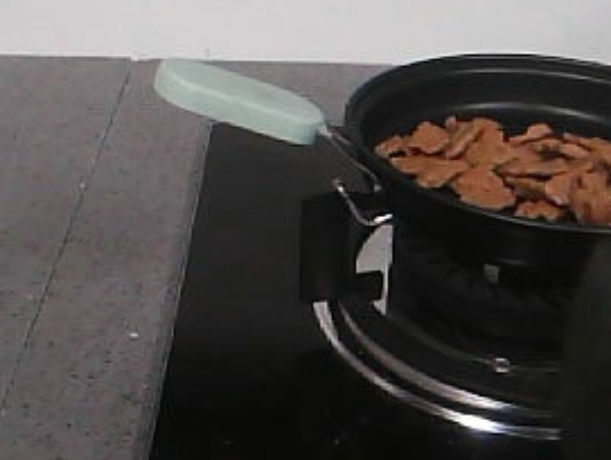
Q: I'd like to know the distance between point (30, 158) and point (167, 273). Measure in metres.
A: 0.139 m
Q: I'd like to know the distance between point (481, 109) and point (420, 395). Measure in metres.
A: 0.150 m
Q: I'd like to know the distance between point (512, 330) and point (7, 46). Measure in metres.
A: 0.429 m
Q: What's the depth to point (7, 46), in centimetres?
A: 72.0 cm
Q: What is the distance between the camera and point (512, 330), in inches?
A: 17.0 in
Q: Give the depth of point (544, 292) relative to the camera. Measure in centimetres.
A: 43.2 cm
